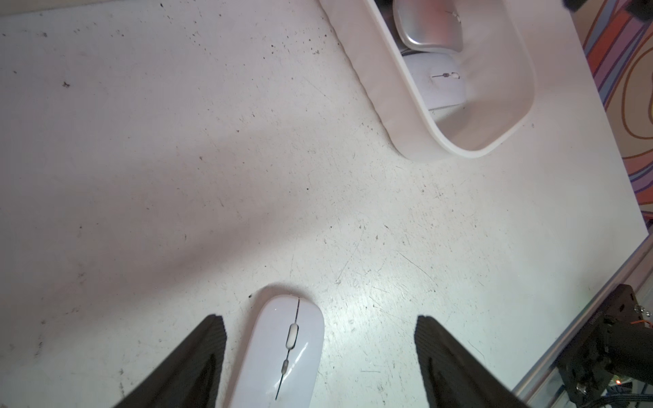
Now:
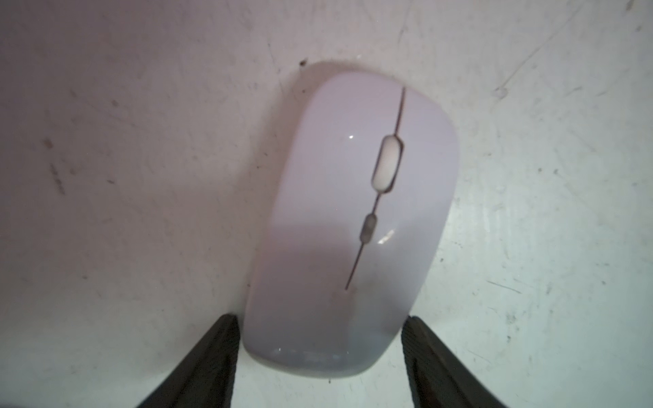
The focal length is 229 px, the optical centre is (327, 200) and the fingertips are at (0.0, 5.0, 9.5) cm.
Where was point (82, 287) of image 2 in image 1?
out of view
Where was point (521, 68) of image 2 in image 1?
[343, 270]
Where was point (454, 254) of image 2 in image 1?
[339, 362]
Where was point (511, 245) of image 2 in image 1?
[366, 347]
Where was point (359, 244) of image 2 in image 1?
[281, 375]
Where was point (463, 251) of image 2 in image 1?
[343, 358]
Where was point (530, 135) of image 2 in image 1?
[357, 294]
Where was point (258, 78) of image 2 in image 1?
[230, 308]
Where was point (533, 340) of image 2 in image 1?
[397, 398]
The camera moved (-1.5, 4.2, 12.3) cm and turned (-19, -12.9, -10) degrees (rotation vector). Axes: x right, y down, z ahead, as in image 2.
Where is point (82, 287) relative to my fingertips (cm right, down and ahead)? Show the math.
Match in image 1: out of view, so can't triangulate
Depth ≈ 8.8 cm
Right of the camera ≈ -9.4 cm
Down from the camera ≈ 3.2 cm
Offset = (right, down, depth) - fingertips = (-9.4, 3.2, 8.8) - (0.0, 5.0, 9.5) = (-9.4, -1.8, -0.7) cm
Would closing now pinch that exact spot? no
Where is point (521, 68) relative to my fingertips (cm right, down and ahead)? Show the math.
Match in image 1: (343, 270)
Lens distortion: small
With the camera's turn undone = (343, 270) rotated by (19, 12.9, 10) degrees = (389, 199)
Parallax in x = 389 - 521 = -132 px
Pixels from centre = 389 - 327 = 62 px
Depth = (focal length × move right - pixels from centre × move ahead) / parallax = (229 × (-1.5) - 62 × 12.3) / (-132) = (-343.5 - 762.6) / (-132) = -1106.1 / (-132) = 8.4 cm
Right of the camera ≈ 7.2 cm
Down from the camera ≈ -4.5 cm
Offset = (right, down, depth) - fingertips = (7.2, -4.5, 8.4) - (0.0, 5.0, 9.5) = (7.2, -9.5, -1.1) cm
Would closing now pinch that exact spot? no
